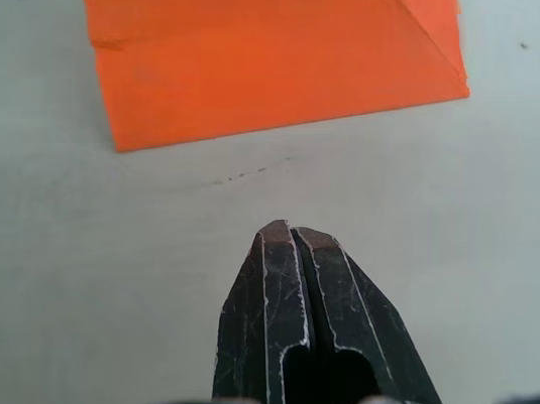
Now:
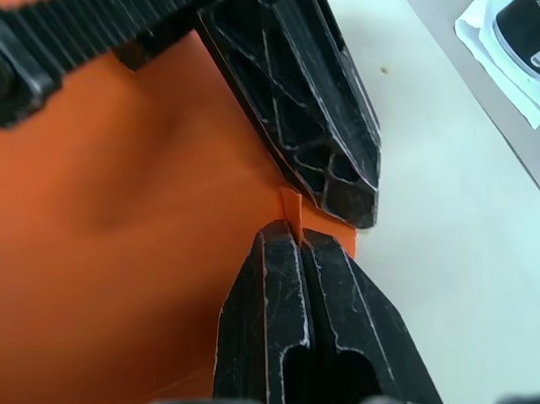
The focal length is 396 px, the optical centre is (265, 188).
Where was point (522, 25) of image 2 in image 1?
out of view
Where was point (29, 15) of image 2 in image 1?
moved
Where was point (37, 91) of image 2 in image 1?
moved
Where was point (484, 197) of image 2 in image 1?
out of view
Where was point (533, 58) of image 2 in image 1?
out of view
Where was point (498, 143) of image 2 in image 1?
out of view
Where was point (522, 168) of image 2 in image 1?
out of view
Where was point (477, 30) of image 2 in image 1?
out of view
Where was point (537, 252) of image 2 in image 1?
out of view
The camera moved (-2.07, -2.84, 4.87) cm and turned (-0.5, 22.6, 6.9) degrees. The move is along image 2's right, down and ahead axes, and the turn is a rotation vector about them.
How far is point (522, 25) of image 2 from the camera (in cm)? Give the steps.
Same point in image 1: out of view, so can't triangulate
Estimated depth ≈ 23.7 cm
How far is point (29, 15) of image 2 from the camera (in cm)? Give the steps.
Same point in image 1: it moved, so can't triangulate
Estimated depth ≈ 5.4 cm
